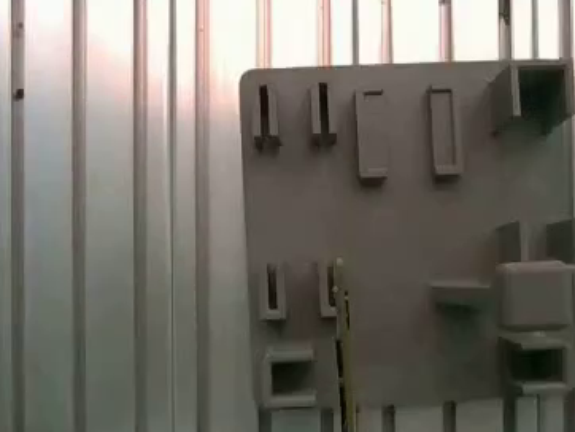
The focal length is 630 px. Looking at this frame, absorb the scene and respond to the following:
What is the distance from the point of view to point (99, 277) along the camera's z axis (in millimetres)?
405

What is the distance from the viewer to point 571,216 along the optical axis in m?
0.401

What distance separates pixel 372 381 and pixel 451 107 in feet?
0.587

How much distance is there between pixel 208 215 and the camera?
0.410 m

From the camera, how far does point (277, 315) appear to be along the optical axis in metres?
0.372

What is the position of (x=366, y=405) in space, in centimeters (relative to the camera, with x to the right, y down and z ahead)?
(4.9, 11.9, 38.5)

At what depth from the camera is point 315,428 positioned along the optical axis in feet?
1.284

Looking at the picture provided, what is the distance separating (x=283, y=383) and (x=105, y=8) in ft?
0.874

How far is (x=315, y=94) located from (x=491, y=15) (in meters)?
0.135

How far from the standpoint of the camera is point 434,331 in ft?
1.281

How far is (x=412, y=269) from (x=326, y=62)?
146 mm

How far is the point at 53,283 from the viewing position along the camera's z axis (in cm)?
40.5

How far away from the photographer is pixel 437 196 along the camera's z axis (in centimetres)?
40.0

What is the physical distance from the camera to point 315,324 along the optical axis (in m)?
0.393

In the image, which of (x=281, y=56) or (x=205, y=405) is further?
(x=281, y=56)

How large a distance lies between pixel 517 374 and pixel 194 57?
0.286m

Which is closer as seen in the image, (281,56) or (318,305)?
(318,305)

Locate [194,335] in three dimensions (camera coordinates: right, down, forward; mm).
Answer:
(-59, 77, 400)

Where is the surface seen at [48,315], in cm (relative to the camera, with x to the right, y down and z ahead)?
(-15.2, 6.4, 40.3)

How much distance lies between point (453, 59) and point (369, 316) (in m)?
0.177
